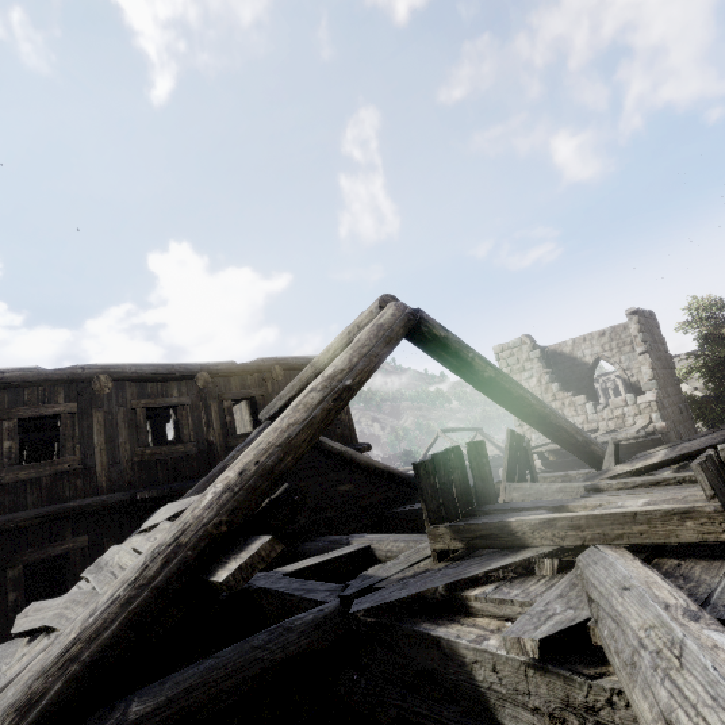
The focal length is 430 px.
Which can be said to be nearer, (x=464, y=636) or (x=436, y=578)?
(x=464, y=636)

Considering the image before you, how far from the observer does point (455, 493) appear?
4362mm

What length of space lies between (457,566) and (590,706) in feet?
4.61

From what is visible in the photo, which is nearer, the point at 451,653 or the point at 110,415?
the point at 451,653

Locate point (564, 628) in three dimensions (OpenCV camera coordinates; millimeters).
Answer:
(1006, 1322, 2159)

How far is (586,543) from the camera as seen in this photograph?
2995 mm

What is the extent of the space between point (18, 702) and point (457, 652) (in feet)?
8.25

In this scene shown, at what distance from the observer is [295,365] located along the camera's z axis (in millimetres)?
13026

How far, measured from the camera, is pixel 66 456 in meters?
8.86

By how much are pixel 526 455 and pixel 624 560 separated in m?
2.98

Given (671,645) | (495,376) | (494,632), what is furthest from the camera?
(495,376)

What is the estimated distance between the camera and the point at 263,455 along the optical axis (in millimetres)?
3722

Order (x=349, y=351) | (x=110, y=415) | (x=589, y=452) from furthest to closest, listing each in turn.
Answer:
1. (x=110, y=415)
2. (x=589, y=452)
3. (x=349, y=351)

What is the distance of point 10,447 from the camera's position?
27.4 ft

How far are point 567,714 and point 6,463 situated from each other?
9.92 metres

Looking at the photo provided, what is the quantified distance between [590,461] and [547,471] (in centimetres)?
1269

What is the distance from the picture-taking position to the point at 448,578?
317 cm

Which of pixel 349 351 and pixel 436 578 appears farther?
pixel 349 351

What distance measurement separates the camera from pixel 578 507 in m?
3.50

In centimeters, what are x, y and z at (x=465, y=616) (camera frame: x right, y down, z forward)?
(71, 173, 296)

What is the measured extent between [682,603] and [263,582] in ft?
15.2

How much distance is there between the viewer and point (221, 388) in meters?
11.5

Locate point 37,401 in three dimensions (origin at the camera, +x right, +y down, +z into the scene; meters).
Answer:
(-6.72, 0.80, 8.92)
